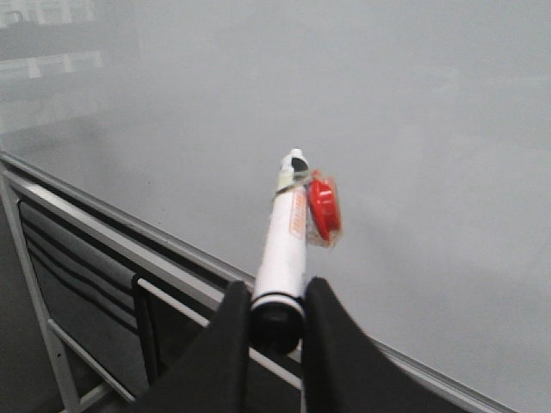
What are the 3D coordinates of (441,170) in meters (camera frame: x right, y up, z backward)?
(0.102, 0.017, -0.267)

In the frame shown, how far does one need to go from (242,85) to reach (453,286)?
22.2 cm

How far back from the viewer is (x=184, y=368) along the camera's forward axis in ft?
0.24

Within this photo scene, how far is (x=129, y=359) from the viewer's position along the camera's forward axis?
72.5 centimetres

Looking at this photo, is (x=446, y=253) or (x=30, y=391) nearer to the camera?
(x=446, y=253)

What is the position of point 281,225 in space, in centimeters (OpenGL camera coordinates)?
(0.1, -0.9, -13.8)

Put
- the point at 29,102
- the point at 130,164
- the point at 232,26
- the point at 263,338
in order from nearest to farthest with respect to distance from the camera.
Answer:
the point at 263,338 < the point at 232,26 < the point at 130,164 < the point at 29,102

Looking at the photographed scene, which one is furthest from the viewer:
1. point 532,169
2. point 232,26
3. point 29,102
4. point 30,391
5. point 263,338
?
point 30,391

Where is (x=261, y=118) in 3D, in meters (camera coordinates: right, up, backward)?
(-0.015, 0.065, -0.348)

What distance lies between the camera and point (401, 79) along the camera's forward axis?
10.38 inches

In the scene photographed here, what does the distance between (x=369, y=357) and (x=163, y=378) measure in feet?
0.12

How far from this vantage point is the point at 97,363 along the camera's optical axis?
0.86 metres

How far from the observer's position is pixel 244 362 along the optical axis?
83mm

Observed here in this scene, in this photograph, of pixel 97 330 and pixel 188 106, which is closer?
pixel 188 106

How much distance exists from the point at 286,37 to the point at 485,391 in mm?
291

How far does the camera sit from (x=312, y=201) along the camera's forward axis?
0.16 metres

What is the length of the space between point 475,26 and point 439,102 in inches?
1.75

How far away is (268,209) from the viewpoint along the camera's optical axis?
14.98 inches

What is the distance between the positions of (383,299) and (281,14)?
0.23 metres

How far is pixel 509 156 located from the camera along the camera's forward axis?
239mm

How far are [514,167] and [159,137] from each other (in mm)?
335

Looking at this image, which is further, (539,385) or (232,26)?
(232,26)

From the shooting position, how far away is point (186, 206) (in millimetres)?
460
